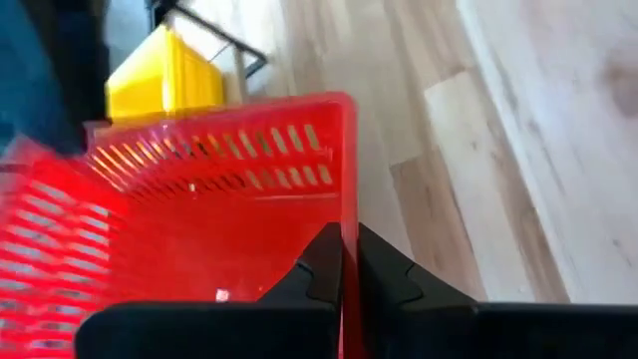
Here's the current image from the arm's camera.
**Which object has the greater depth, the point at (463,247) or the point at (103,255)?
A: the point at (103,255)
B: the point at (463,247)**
B

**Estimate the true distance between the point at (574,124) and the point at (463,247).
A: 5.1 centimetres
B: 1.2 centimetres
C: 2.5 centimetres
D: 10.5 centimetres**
D

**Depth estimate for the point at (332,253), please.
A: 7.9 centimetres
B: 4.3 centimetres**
A

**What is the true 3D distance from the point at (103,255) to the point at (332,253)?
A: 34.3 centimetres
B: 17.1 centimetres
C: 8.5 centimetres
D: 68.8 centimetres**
B

